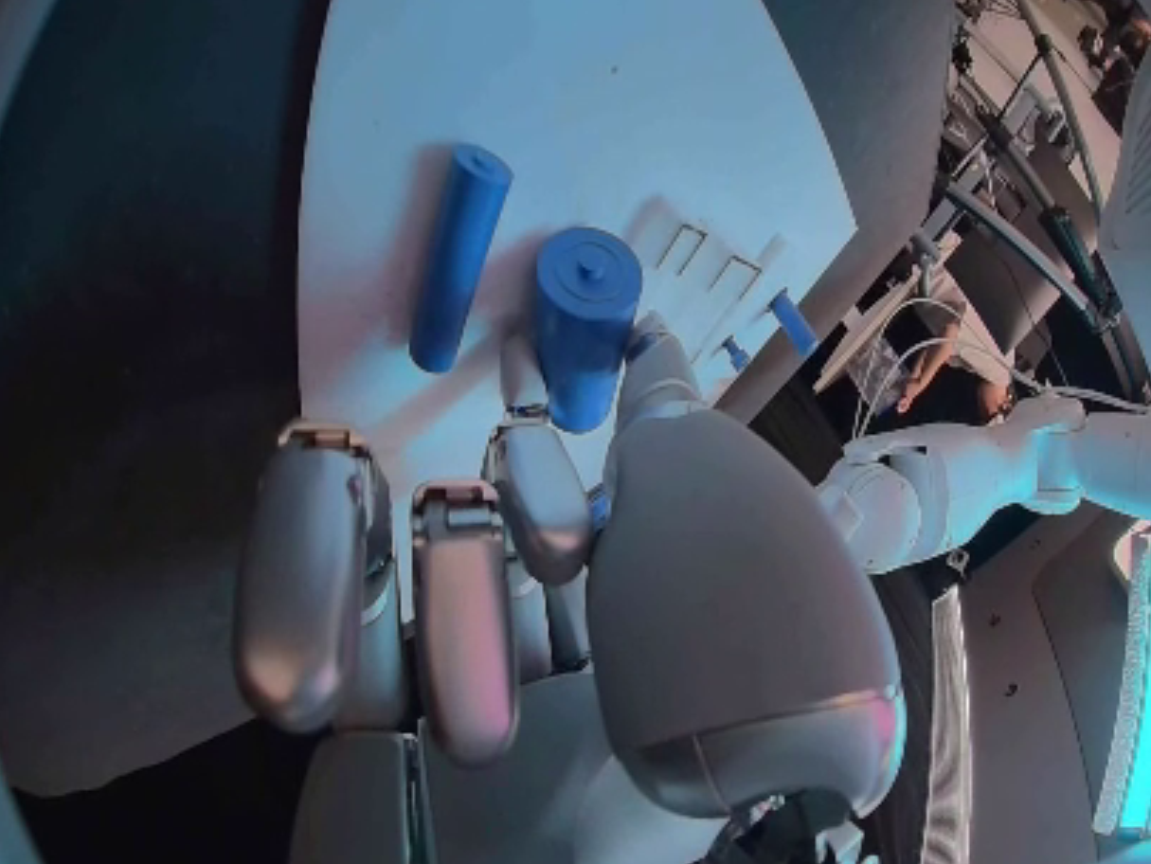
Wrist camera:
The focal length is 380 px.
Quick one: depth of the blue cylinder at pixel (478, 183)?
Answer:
7.0 cm
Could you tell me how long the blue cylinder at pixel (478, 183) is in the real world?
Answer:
4.9 cm
